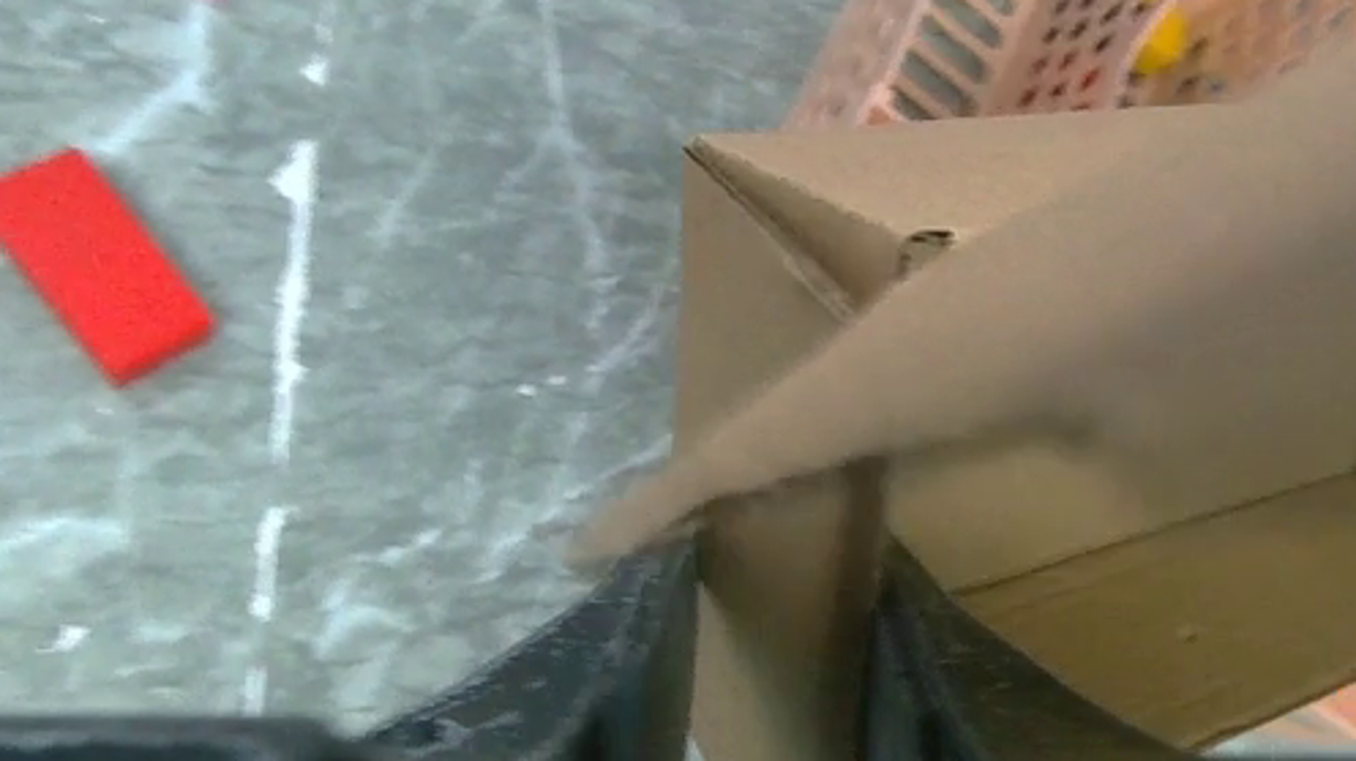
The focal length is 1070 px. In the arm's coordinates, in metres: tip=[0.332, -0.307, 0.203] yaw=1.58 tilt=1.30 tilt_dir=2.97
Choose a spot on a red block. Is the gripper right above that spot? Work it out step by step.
Red block: at (55, 214)
Spot straight below the gripper: (445, 691)
Offset right in the image: about -0.117 m
Offset up in the image: about 0.108 m
Image right, in the arm's axes = (cos(yaw), sin(yaw)) = (cos(1.58), sin(1.58)) = (-0.009, 1.000)
Image up, in the arm's axes = (-sin(yaw), cos(yaw)) = (-1.000, -0.009)
Move = offset right * image right + offset up * image up = -0.117 * (-0.009, 1.000) + 0.108 * (-1.000, -0.009) = (-0.107, -0.118) m
Goal = tip + move = (0.332, -0.307) + (-0.107, -0.118) = (0.225, -0.425) m
Length of the move = sqrt((-0.107)^2 + (-0.118)^2) = 0.159 m
Lined up (within 0.02 m)? 0.159 >= 0.02, so no
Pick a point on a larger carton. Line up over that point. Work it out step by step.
Larger carton: at (1152, 399)
Spot straight below the gripper: (445, 691)
Offset right in the image: about 0.091 m
Offset up in the image: about 0.047 m
Image right, in the arm's axes = (cos(yaw), sin(yaw)) = (cos(1.58), sin(1.58)) = (-0.009, 1.000)
Image up, in the arm's axes = (-sin(yaw), cos(yaw)) = (-1.000, -0.009)
Move = offset right * image right + offset up * image up = 0.091 * (-0.009, 1.000) + 0.047 * (-1.000, -0.009) = (-0.048, 0.091) m
Goal = tip + move = (0.332, -0.307) + (-0.048, 0.091) = (0.284, -0.216) m
Length of the move = sqrt((-0.048)^2 + 0.091^2) = 0.103 m
Lined up before moving (within 0.02 m)? 0.103 >= 0.02, so no
